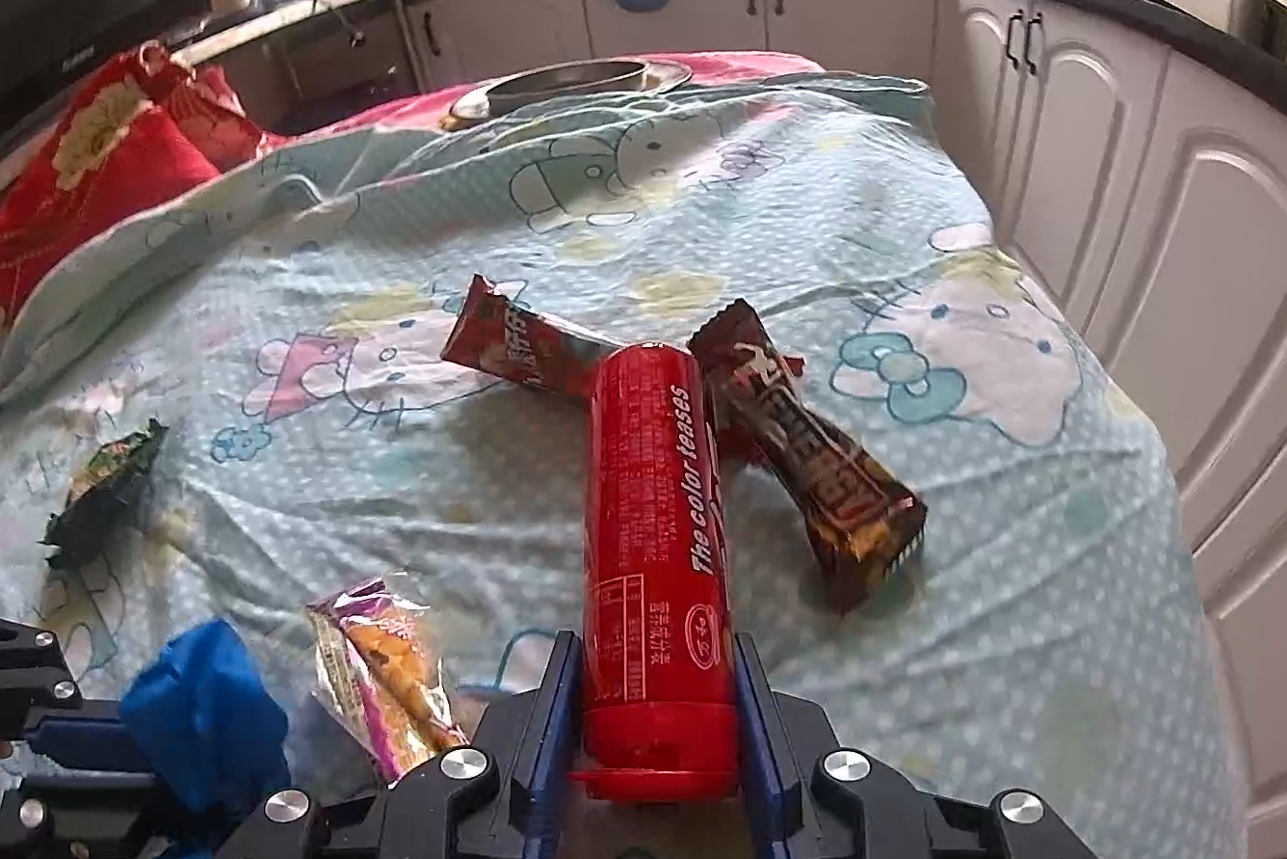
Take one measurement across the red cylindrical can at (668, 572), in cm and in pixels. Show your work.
Actual span ≈ 2.6 cm
Edges: (585, 572), (724, 572)
Apparent span = 724 − 585 = 139 px
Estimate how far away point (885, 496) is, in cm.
13.2
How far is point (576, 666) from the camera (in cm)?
10.9
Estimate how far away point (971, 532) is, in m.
0.14
